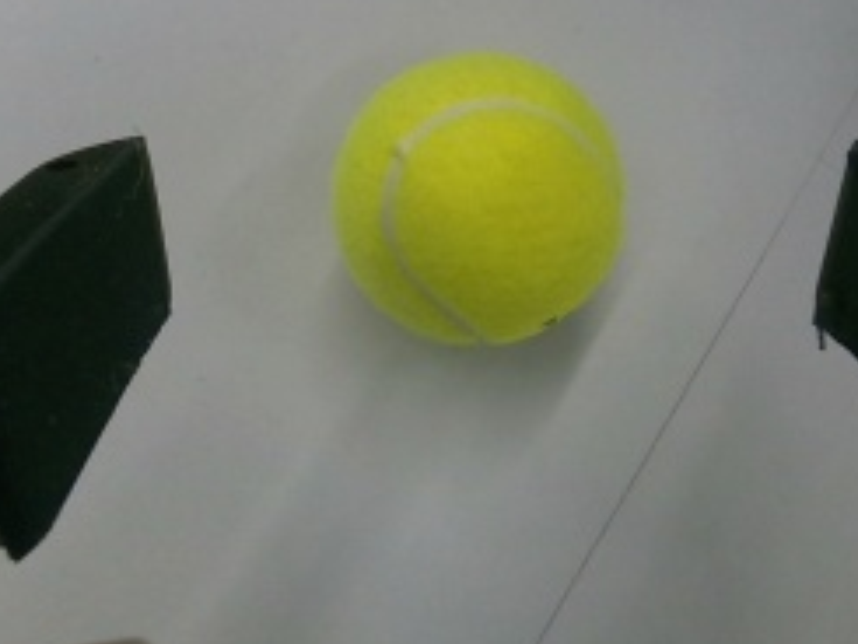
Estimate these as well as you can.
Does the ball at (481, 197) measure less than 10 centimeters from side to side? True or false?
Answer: true
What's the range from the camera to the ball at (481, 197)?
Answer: around 145 millimeters
